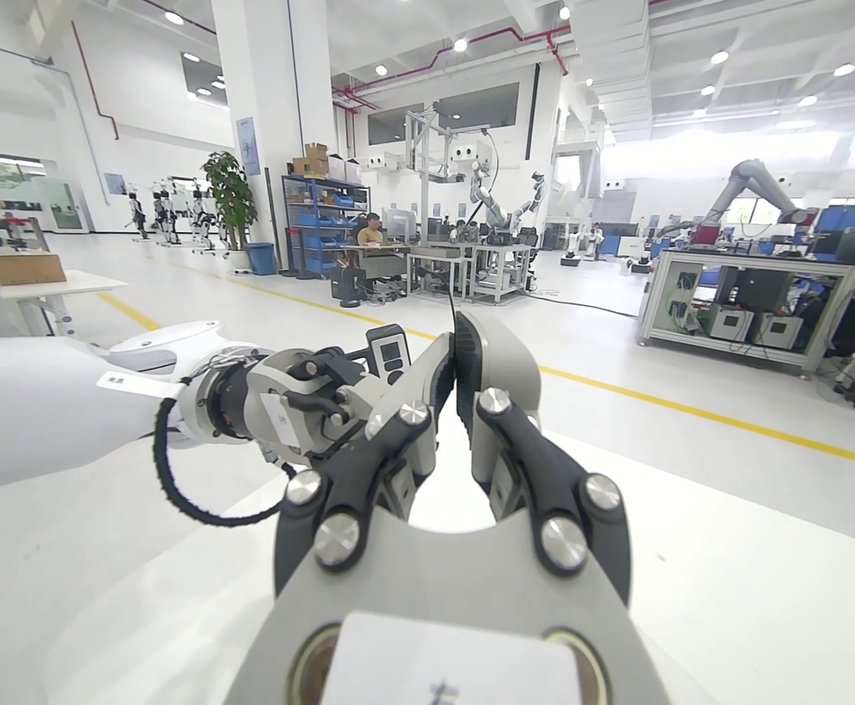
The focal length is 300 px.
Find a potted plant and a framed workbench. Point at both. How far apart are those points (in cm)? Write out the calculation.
Potted plant: at (225, 181), depth ~ 441.2 cm
Framed workbench: at (743, 300), depth ~ 272.2 cm
Difference across the image ~ 632.4 cm
Depth difference = 441.2 - 272.2 = 169.0 cm
Straight-line distance = sqrt(difference across the image**2 + depth difference**2) = sqrt(632.4**2 + 169.0**2) = 654.6 cm
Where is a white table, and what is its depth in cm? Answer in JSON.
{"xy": [721, 601], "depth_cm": 33.8}
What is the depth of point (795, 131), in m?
5.08
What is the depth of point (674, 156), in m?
6.06
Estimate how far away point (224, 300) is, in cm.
360.2
